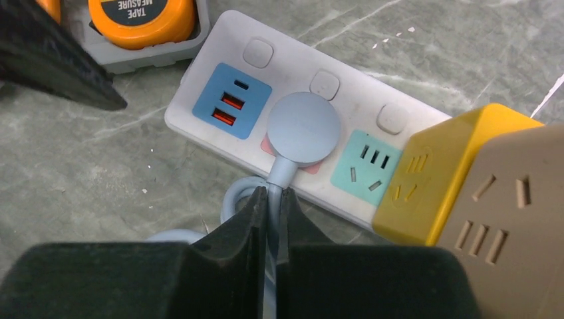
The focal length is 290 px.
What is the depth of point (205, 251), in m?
0.07
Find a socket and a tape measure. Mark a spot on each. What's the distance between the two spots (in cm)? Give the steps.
Socket: pixel (441, 149), depth ≈ 12.0 cm
Tape measure: pixel (140, 23), depth ≈ 16.5 cm
Gap in the image plane ≈ 16.7 cm
Depth gap = 16.5 − 12.0 = 4.5 cm
Straight-line distance = √(gap in the image plane² + depth gap²) = √(16.7² + 4.5²) = 17.3 cm
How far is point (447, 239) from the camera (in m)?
0.09
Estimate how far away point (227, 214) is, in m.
0.16
